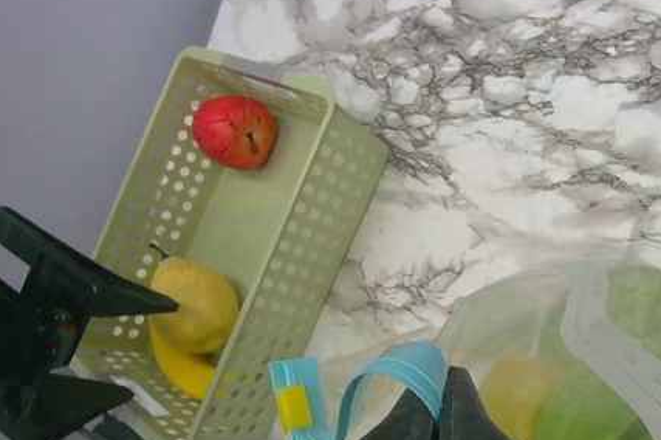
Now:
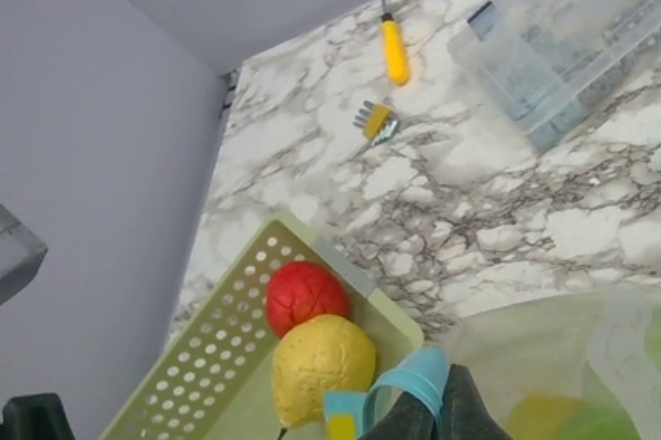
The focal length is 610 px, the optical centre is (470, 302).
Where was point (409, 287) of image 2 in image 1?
[409, 119]
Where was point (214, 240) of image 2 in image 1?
[237, 18]
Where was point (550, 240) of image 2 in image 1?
[550, 105]
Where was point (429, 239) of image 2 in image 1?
[438, 72]
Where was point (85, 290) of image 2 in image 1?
[108, 47]
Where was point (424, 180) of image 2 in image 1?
[448, 3]
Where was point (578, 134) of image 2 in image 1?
out of view
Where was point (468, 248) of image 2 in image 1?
[472, 92]
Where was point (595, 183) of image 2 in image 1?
[611, 53]
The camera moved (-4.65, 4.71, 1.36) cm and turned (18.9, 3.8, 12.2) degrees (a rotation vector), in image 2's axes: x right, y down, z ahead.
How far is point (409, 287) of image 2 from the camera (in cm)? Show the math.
In image 1: (409, 119)
Lens distortion: small
Without the rotation = (409, 119) rotated by (-18.9, -3.8, -12.2) degrees = (356, 344)
Disparity in y = 344 − 287 = 57 px
Pixels from centre = 344 − 302 = 42 px
Depth = (focal length × move down − pixels from centre × move ahead) / disparity = (610 × 4.71 − 42 × 1.36) / 57 = (2873.1 − 57.12) / 57 = 2815.98 / 57 = 49.4 cm
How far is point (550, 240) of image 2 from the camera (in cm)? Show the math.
In image 1: (550, 105)
Lens distortion: small
Without the rotation = (550, 105) rotated by (-18.9, -3.8, -12.2) degrees = (486, 304)
Disparity in x = 486 − 550 = -64 px
Pixels from centre = 486 − 470 = 16 px
Depth = (focal length × move right − pixels from centre × move ahead) / disparity = (610 × (-4.65) − 16 × 1.36) / (-64) = (-2836.5 − 21.76) / (-64) = -2858.26 / (-64) = 44.7 cm
